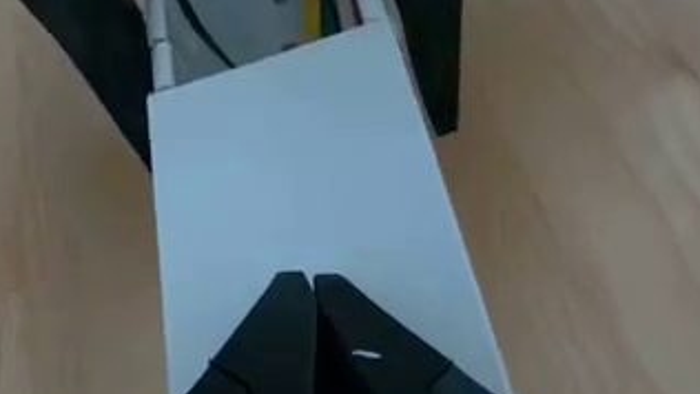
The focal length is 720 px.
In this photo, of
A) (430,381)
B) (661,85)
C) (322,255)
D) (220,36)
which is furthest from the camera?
(661,85)

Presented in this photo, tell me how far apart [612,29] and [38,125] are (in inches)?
5.78

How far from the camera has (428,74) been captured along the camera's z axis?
158 millimetres

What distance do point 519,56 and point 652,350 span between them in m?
0.070

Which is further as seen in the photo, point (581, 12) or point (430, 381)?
point (581, 12)

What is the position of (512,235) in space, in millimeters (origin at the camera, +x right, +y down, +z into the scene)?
(33, 8, 156)

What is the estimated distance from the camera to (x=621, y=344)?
0.143 metres

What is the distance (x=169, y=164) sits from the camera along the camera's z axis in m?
0.123

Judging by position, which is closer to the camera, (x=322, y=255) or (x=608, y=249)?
(x=322, y=255)

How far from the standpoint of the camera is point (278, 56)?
0.130 meters

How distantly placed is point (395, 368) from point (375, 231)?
1.54 inches

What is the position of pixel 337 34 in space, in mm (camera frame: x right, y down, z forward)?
(-3, -29, 131)

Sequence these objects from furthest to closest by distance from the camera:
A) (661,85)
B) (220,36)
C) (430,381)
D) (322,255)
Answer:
(661,85), (220,36), (322,255), (430,381)

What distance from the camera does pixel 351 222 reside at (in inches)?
4.47

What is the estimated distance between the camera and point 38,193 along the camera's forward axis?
181 millimetres

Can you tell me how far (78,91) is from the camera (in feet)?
0.634

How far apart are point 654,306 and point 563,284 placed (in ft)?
0.052

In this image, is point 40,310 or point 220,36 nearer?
point 220,36

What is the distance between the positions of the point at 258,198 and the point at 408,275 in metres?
0.027

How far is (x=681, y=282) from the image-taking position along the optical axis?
0.146 meters

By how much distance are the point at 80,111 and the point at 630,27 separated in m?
0.137

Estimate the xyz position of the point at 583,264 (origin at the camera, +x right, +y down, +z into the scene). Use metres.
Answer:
(0.045, 0.013, 0.151)

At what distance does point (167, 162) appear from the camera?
0.123 m
